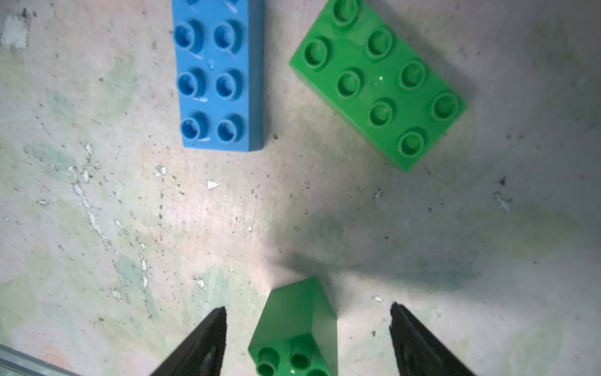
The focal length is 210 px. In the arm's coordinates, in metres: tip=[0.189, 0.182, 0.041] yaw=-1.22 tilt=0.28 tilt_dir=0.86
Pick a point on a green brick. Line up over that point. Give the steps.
Green brick: pixel (353, 60)
Where the gripper would land: (304, 314)
Error right in the image: about 0.017 m
Error up in the image: about 0.099 m
Image right, in the arm's axes = (cos(yaw), sin(yaw)) = (cos(-1.22), sin(-1.22)) = (0.344, -0.939)
Image up, in the arm's axes = (-sin(yaw), cos(yaw)) = (0.939, 0.344)
Move = error right * image right + error up * image up = 0.017 * (0.344, -0.939) + 0.099 * (0.939, 0.344) = (0.099, 0.018) m
New position = tip + move = (0.189, 0.182) + (0.099, 0.018) = (0.288, 0.200) m
Length of the move = sqrt(0.099^2 + 0.018^2) = 0.101 m
Already lined up (within 0.02 m)? 0.101 >= 0.02, so no
